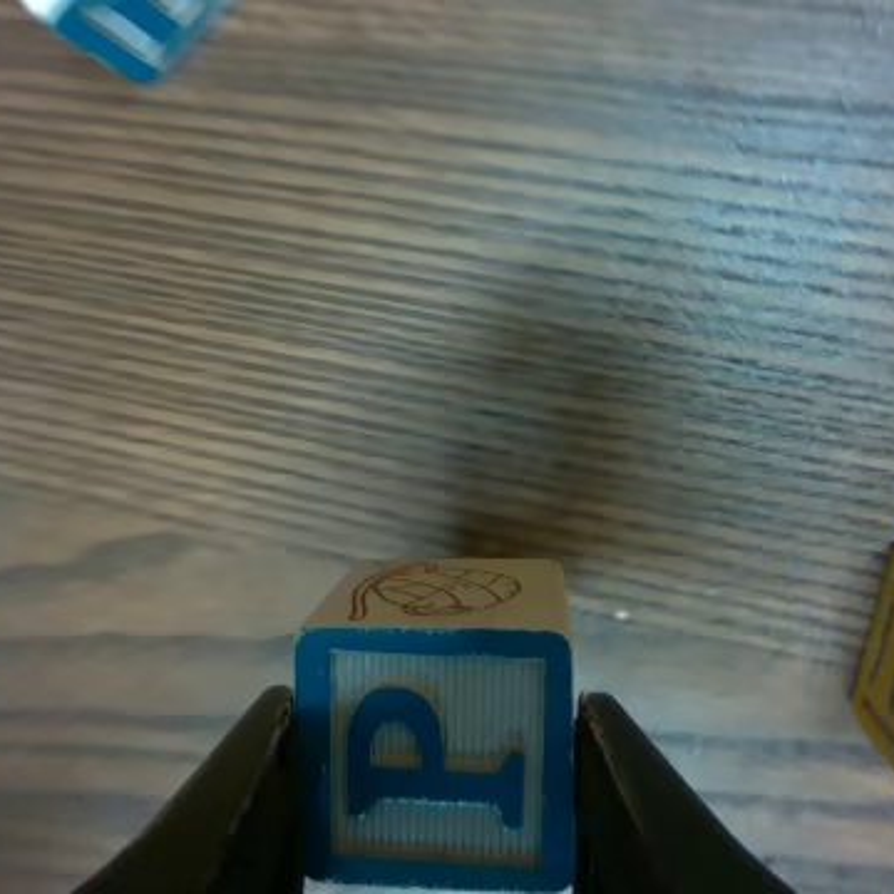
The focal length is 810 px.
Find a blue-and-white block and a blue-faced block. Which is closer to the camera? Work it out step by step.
Blue-and-white block: at (137, 36), depth ≈ 13.3 cm
Blue-faced block: at (435, 636), depth ≈ 8.6 cm
Compare the depths: 8.6 < 13.3
Closer: blue-faced block
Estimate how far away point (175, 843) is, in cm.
6.0
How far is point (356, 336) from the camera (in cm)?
14.4
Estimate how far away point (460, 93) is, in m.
0.137
